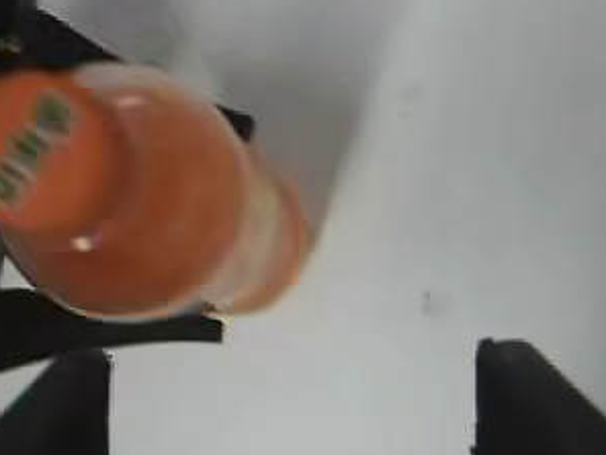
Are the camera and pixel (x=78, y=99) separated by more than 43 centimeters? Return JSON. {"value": false}
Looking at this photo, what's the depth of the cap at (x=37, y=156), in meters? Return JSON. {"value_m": 0.181}
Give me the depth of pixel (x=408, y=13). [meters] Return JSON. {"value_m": 0.417}
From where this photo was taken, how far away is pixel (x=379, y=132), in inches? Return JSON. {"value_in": 16.4}
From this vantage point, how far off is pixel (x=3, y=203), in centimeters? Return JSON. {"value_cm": 18.0}
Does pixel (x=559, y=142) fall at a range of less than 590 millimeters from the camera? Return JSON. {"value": true}
